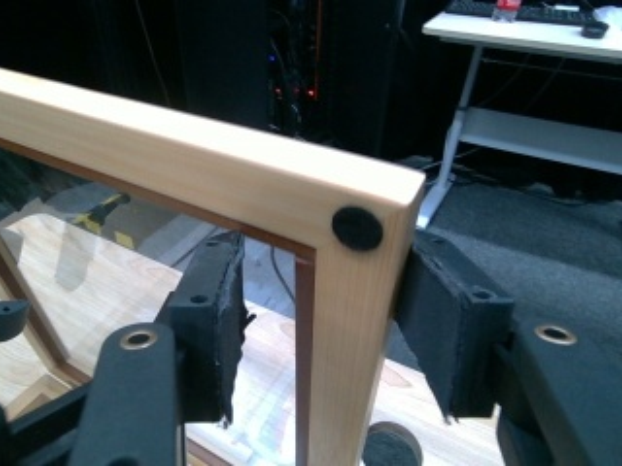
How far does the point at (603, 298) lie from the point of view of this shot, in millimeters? 1458 millimeters
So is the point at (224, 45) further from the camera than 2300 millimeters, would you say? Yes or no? no
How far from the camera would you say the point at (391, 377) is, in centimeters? 39.8 centimeters
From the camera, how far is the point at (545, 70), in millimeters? 1677 millimeters
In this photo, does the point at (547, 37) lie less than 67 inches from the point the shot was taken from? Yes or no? yes
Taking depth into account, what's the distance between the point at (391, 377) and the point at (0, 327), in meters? 0.315 meters
